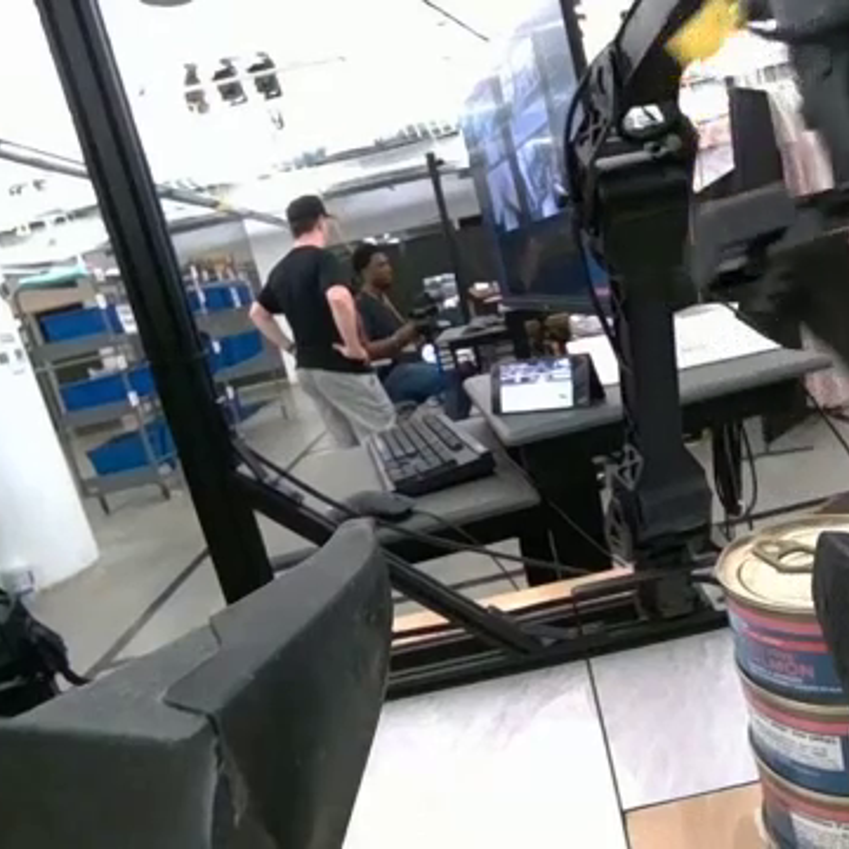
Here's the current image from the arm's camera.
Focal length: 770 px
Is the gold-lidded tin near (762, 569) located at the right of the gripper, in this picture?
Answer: Yep.
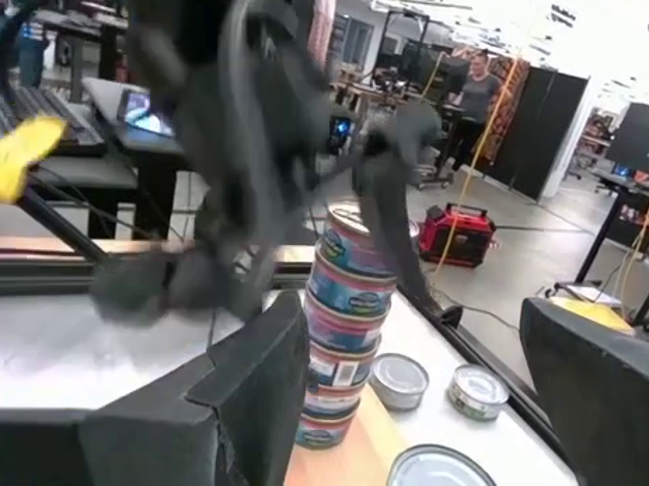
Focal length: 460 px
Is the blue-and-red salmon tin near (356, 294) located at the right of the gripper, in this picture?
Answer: Nope.
